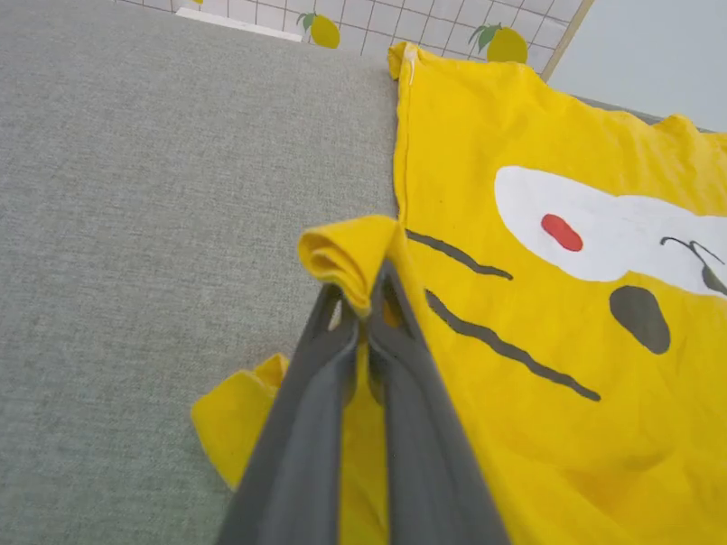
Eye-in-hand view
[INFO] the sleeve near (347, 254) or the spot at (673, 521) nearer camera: sleeve near (347, 254)
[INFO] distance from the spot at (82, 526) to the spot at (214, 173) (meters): 0.137
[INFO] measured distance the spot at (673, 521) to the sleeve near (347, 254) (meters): 0.141
